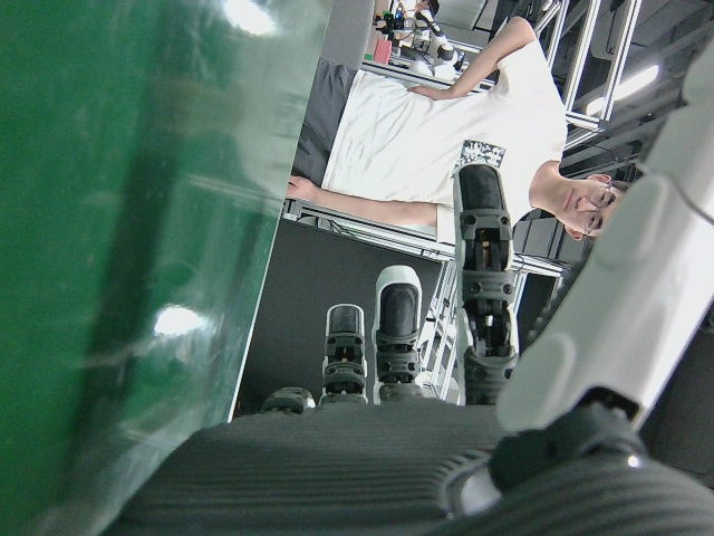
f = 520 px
Input: between the spot at pixel 488,280 and the spot at pixel 696,158 which is further from camera
(A) the spot at pixel 696,158
(B) the spot at pixel 488,280
Output: B
Input: Tell me how far into the scene the spot at pixel 250,255 sits, measured from the camera.
(A) 20.9 cm
(B) 9.9 cm
Output: A
Input: How far do you reckon the spot at pixel 488,280 is from the spot at pixel 696,158?
(A) 14.2 cm
(B) 10.1 cm
Output: B
Input: What is the distance between the camera and the spot at pixel 158,362?
(A) 13.3 cm
(B) 21.9 cm
Output: A
Input: Guess how far the spot at pixel 37,372 is from the lens.
(A) 8.0 cm
(B) 17.3 cm
Output: A
